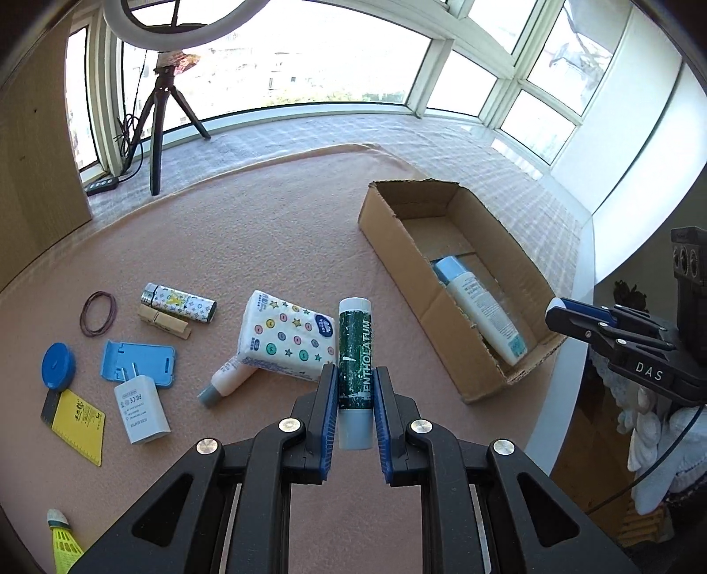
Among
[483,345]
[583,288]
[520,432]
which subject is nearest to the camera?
[483,345]

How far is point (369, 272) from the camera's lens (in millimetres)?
302

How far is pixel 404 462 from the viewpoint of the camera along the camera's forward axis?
65mm

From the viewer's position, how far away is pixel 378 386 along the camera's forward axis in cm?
10.3

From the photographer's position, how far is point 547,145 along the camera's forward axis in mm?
1012

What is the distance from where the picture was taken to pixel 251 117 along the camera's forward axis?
17.95 inches

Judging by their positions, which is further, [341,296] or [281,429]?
[341,296]

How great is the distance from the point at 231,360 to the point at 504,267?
1.136 feet

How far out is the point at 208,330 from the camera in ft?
0.714

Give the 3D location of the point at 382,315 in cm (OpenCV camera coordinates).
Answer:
(2.8, 1.5, 27.4)

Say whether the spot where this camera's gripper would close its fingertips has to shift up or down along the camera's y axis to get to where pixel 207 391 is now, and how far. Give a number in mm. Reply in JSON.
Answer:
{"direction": "down", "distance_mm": 33}

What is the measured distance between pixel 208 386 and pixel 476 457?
0.615 feet

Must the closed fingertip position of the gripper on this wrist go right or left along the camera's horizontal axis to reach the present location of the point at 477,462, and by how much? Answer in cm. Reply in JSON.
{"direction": "right", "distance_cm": 3.5}

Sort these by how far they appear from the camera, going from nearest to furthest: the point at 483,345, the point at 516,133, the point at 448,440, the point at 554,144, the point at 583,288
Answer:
the point at 448,440 < the point at 483,345 < the point at 583,288 < the point at 554,144 < the point at 516,133

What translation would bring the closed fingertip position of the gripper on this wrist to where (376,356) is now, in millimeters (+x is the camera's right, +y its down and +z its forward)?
(20, 16, 116)

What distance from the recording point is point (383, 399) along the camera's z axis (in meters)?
0.092

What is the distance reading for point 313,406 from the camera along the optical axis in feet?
0.282

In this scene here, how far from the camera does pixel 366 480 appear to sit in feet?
0.597

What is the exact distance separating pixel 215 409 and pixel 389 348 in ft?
0.542

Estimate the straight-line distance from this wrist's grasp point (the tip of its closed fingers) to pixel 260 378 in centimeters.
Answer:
11.4

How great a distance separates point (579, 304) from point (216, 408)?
30.7 cm

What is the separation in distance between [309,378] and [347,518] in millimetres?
120

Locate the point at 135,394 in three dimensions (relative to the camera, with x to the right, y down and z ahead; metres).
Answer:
(-0.165, 0.070, 0.145)

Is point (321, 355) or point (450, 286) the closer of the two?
point (321, 355)

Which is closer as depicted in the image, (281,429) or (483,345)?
(281,429)

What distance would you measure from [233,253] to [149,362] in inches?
5.69

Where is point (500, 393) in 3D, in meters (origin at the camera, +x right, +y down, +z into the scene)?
(0.159, 0.101, 0.255)
